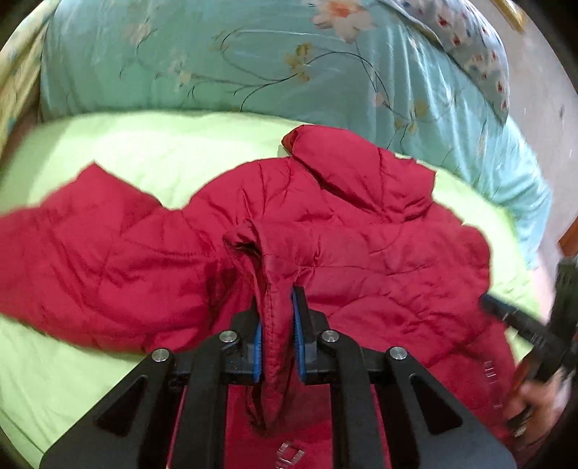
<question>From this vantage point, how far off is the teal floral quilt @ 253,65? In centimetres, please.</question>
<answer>25.7</answer>
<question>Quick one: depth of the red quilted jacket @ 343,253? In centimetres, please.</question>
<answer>18.8</answer>
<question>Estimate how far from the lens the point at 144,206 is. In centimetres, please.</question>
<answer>15.6</answer>
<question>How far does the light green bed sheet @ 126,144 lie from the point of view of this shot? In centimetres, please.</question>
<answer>25.0</answer>
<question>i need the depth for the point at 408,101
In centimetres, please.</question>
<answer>31.1</answer>
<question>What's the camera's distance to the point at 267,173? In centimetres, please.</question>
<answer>24.2</answer>
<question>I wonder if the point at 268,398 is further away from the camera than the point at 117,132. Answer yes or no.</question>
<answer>no</answer>
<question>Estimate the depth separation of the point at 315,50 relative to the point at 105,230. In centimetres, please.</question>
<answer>11.6</answer>
